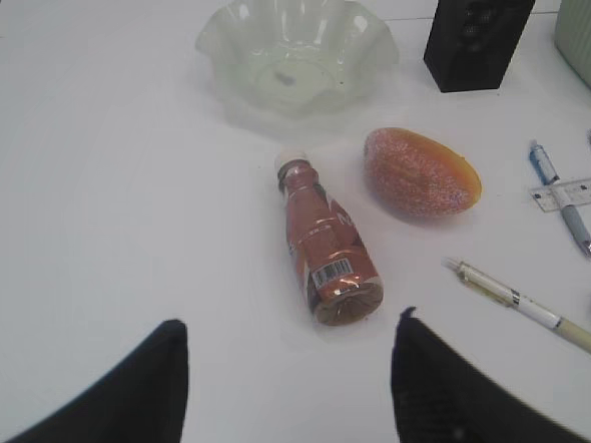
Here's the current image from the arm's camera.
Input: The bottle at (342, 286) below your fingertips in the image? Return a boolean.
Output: False
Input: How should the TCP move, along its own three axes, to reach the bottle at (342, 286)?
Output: Right 3.9 centimeters, down 9.2 centimeters, forward 20.6 centimeters
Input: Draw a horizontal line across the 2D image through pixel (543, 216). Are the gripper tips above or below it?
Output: Below
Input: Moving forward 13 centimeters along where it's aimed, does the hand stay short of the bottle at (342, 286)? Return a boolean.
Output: True
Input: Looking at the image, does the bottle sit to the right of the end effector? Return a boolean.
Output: True
